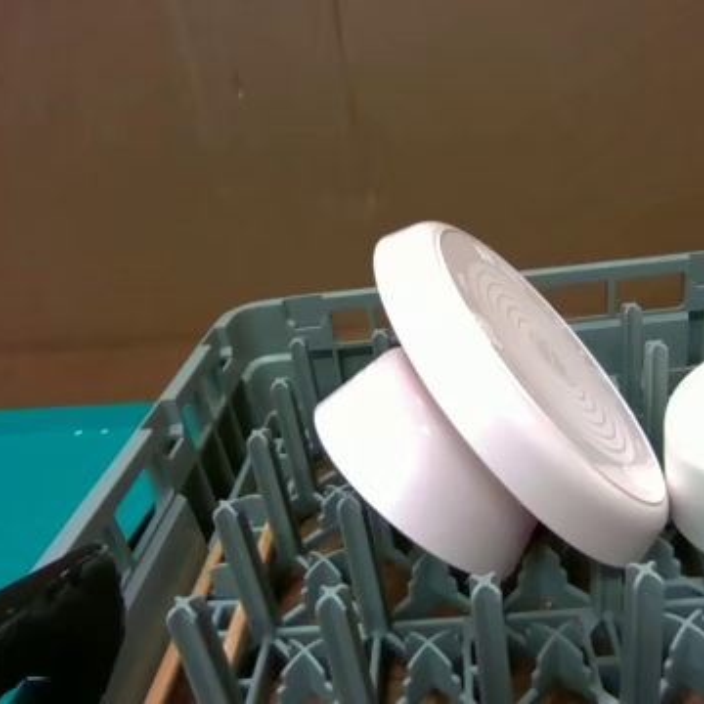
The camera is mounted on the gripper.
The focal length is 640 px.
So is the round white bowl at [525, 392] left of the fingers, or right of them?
Right

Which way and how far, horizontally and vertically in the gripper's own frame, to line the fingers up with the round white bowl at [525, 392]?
35 millimetres to the right; 34 millimetres down

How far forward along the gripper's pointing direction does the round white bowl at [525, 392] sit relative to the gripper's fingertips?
About 124 millimetres

